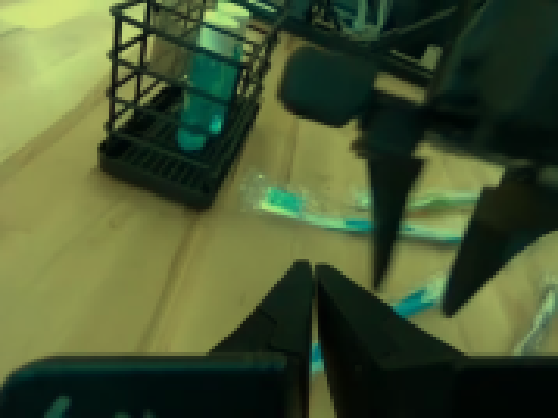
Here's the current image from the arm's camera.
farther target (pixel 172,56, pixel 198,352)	pixel 172,56
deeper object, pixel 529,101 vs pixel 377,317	pixel 529,101
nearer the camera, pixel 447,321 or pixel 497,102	pixel 497,102
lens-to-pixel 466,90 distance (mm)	158
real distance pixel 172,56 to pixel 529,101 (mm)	218
